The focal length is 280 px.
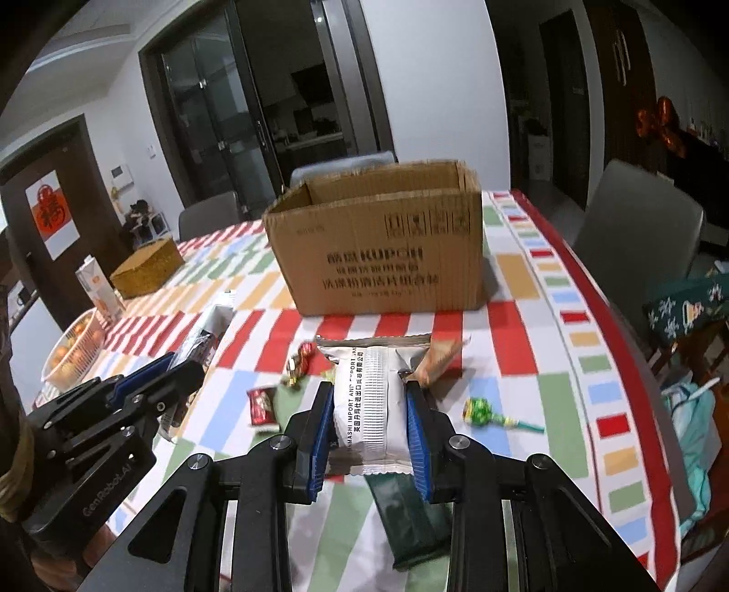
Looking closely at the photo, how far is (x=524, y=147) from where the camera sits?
103.08 inches

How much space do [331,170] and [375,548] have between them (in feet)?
3.012

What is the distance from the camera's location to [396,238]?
0.272 metres

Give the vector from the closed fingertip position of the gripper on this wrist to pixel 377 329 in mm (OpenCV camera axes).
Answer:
(9, -18, 207)

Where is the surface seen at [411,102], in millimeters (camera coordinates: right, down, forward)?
(209, -1026, 1067)

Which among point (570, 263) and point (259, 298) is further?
point (259, 298)

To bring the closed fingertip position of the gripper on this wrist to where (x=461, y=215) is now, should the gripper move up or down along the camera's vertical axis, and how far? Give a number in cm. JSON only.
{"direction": "up", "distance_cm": 12.9}

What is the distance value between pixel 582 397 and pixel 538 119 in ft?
12.150

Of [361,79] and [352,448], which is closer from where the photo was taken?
[352,448]

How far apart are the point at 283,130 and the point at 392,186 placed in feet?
12.652

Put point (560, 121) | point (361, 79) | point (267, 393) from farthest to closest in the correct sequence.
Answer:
point (560, 121) > point (361, 79) > point (267, 393)

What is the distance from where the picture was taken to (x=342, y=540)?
16.4 cm

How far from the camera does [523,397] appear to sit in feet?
0.744

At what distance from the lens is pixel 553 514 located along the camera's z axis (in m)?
0.045

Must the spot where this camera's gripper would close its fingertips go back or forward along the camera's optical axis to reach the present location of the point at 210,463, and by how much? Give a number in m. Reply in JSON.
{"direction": "back", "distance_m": 0.065}

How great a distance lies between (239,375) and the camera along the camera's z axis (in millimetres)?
321

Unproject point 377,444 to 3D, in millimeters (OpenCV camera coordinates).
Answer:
(3, 48, 96)

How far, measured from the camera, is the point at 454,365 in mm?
273

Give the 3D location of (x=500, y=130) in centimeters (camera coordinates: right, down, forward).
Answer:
(65.4, -90.8, 106.3)

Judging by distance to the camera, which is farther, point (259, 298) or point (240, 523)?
point (259, 298)

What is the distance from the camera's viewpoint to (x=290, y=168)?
323.9 centimetres

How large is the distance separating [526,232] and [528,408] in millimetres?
359

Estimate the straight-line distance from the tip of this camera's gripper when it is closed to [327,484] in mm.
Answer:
136

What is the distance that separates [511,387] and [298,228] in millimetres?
269

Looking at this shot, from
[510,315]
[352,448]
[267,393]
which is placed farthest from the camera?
[510,315]

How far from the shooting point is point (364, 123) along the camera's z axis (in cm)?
129.7
